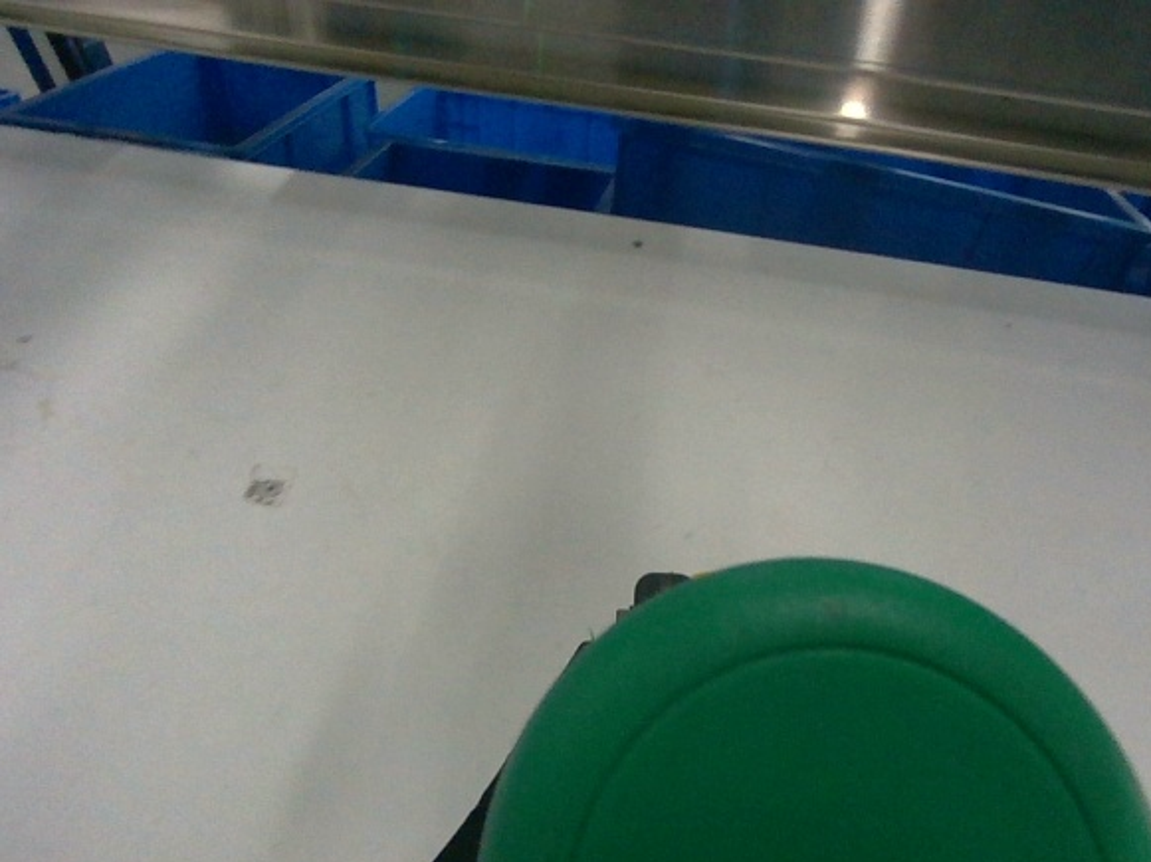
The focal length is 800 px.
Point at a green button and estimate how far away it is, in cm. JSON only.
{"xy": [833, 795], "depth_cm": 6.4}
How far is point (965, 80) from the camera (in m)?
0.35
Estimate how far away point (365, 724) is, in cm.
26.7
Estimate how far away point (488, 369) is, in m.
0.39
